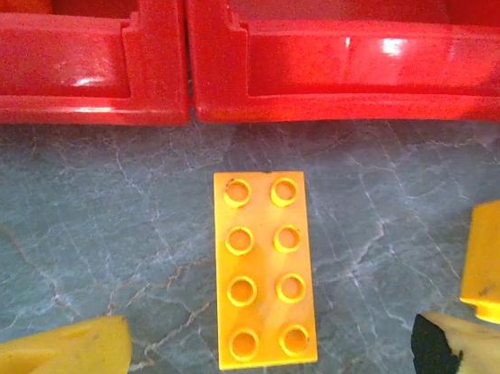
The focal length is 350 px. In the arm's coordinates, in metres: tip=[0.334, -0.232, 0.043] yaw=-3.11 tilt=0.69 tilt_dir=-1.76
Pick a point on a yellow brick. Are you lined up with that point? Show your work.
Yellow brick: pixel (266, 320)
Going straight down, the gripper lands at: (257, 325)
Error right in the image ≈ 0.003 m
Error up in the image ≈ 0.002 m
Image right, in the arm's axes = (cos(yaw), sin(yaw)) = (cos(-3.11), sin(-3.11)) = (-1.000, -0.032)
Image up, in the arm's axes = (-sin(yaw), cos(yaw)) = (0.032, -1.000)
Move = error right × image right + error up × image up = 0.003 × (-1.000, -0.032) + 0.002 × (0.032, -1.000) = (-0.003, -0.002) m
New position = tip + move = (0.334, -0.232) + (-0.003, -0.002) = (0.331, -0.234) m
Length of the move = √((-0.003)² + (-0.002)²) = 0.004 m
Lined up (within 0.02 m)? 0.004 < 0.02, so yes
